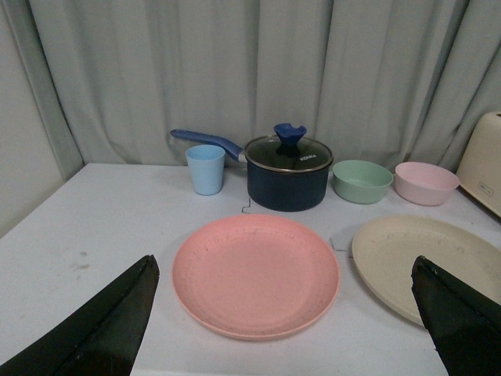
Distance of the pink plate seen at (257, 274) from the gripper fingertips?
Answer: Approximately 35.3 cm.
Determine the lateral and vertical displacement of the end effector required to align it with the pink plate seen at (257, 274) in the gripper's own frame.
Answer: Right by 0.1 cm and down by 25.2 cm.
